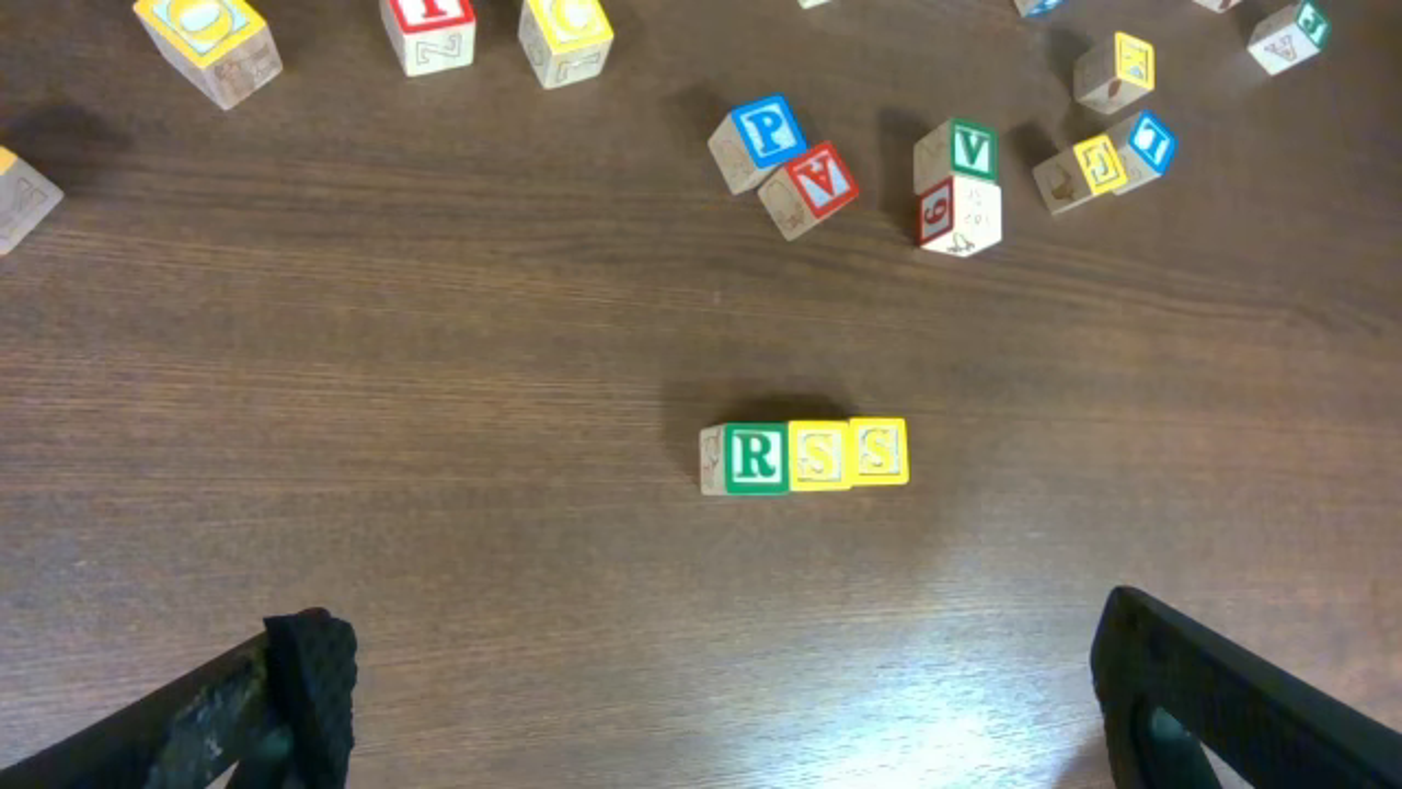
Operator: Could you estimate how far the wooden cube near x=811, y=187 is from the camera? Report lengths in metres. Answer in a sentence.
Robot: The depth of the wooden cube near x=811, y=187 is 0.334 m.
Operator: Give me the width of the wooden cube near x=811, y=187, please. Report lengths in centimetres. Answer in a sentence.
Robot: The breadth of the wooden cube near x=811, y=187 is about 4.1 cm.
